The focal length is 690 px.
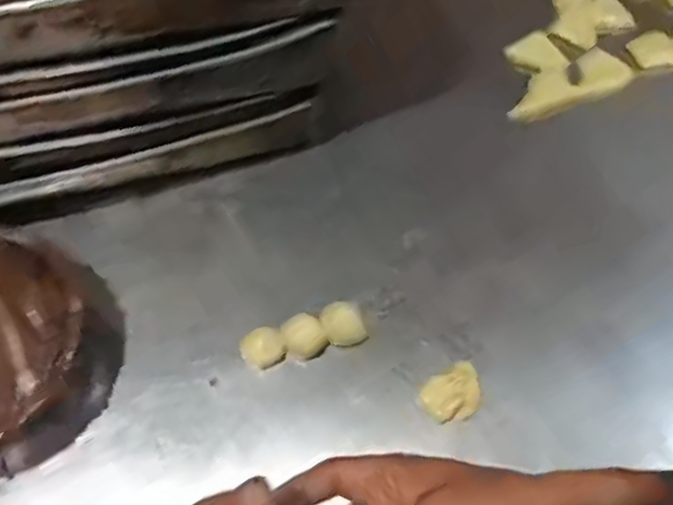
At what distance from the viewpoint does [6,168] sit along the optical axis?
1.796 ft

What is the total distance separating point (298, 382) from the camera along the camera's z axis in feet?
1.74

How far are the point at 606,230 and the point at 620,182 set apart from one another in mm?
46

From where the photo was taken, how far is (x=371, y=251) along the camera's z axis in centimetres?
57.6

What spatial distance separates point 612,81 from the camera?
2.117 ft

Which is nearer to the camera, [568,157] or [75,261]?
[75,261]

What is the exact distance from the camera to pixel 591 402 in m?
0.53

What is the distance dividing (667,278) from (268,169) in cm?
34.6

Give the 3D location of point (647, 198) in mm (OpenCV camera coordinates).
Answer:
(277, -48, 613)

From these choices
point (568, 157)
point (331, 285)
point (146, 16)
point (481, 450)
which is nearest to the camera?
point (146, 16)

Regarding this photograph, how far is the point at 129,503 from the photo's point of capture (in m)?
0.49

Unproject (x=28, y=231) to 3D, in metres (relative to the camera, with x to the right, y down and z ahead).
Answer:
(-0.239, -0.016, 0.534)

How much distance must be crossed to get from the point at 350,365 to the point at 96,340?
0.650 feet

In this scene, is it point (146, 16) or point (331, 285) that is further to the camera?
point (331, 285)

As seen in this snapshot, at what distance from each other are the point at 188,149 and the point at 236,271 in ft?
0.36

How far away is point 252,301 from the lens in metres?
0.57

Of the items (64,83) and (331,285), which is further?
(331,285)

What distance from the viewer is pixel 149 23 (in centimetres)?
45.9

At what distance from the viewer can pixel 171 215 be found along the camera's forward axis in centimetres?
58.1

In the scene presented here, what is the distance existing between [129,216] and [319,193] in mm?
159

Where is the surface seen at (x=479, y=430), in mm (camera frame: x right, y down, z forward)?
(105, 132, 508)

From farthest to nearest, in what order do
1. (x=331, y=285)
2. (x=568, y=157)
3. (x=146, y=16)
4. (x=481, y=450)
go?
(x=568, y=157) > (x=331, y=285) > (x=481, y=450) > (x=146, y=16)

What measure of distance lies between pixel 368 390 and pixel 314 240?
137 millimetres
